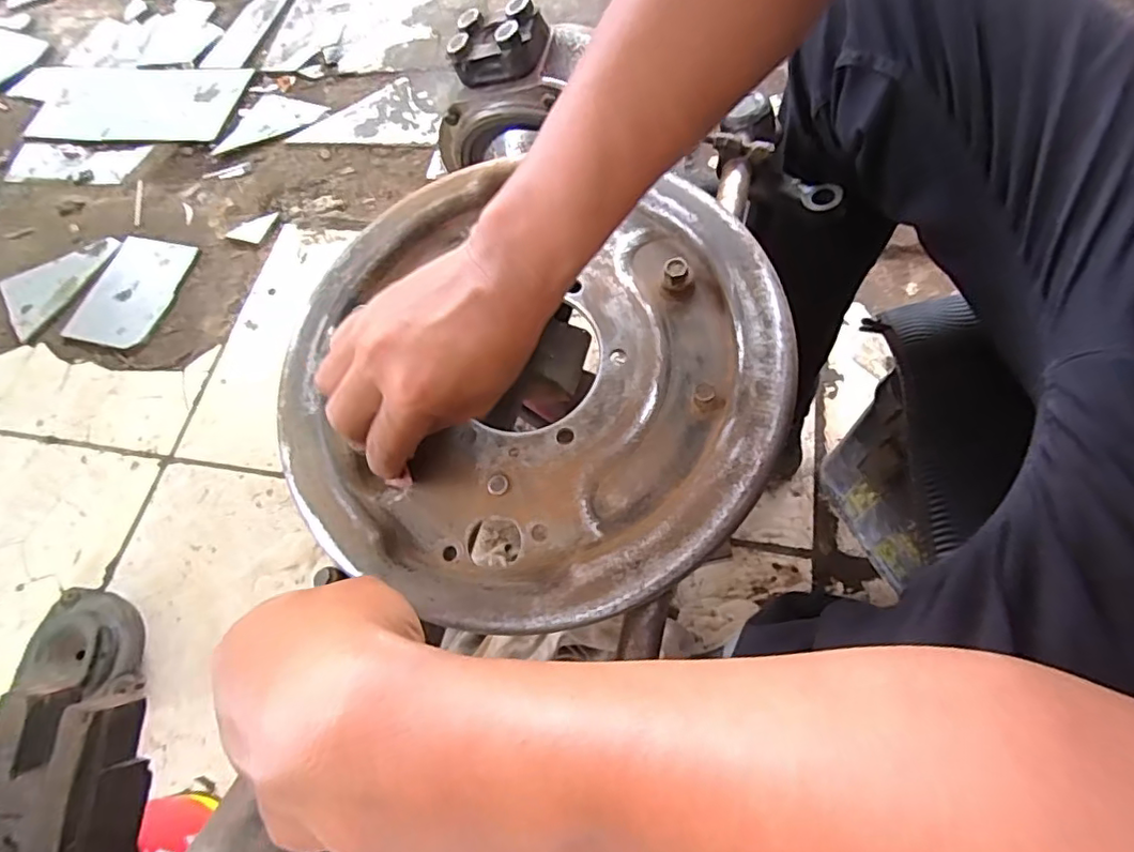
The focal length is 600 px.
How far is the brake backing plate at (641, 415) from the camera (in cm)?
34.9
